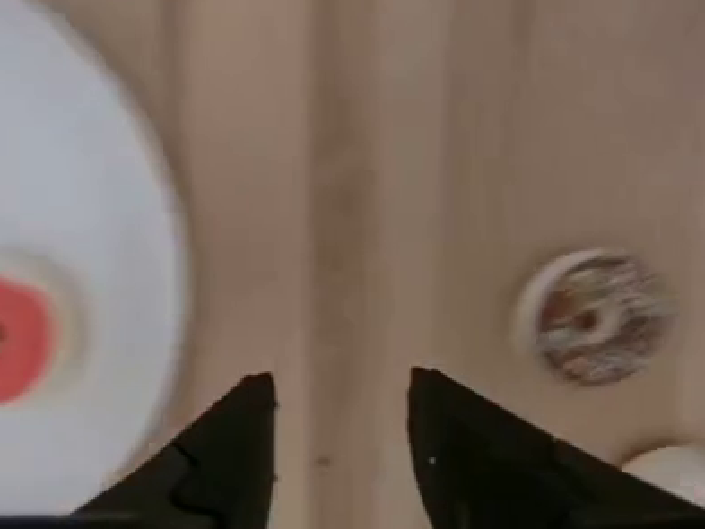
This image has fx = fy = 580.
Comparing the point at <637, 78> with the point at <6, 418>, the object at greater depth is the point at <637, 78>.
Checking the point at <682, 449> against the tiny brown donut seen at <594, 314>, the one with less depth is the tiny brown donut seen at <594, 314>.
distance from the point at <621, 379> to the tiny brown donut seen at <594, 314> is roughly 2.6 cm
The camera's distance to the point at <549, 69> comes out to 21.2 cm.
